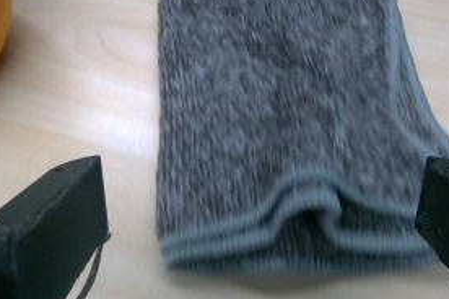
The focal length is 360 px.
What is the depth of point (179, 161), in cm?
14.7
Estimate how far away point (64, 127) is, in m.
0.170
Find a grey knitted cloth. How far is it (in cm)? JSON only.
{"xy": [301, 135], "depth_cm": 13.4}
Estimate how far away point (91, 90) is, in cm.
18.2
